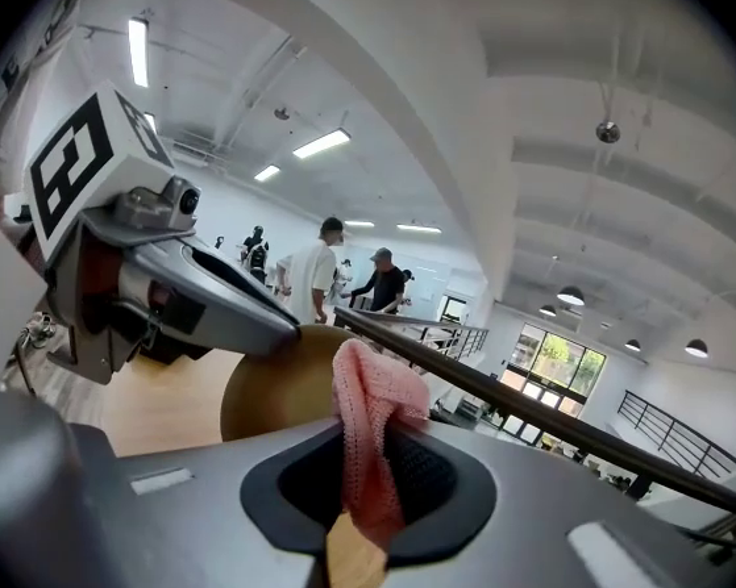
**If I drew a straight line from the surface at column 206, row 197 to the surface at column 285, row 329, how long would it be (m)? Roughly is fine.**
about 6.6 metres

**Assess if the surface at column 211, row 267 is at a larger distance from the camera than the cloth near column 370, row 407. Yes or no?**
yes

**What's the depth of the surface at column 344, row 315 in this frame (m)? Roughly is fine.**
about 1.1 metres

